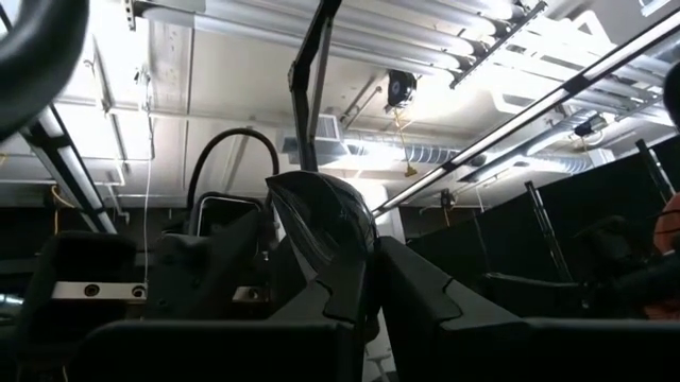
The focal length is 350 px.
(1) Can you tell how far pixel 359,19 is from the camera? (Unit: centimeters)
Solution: 187.0 centimeters.
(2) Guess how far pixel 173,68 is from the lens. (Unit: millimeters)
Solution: 2590 millimeters.
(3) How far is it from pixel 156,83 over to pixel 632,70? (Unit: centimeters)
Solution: 389.0 centimeters.
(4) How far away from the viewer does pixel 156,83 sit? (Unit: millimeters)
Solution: 2709 millimeters.
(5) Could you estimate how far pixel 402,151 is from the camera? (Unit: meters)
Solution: 3.600 meters.
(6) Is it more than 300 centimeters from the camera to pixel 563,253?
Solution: No.
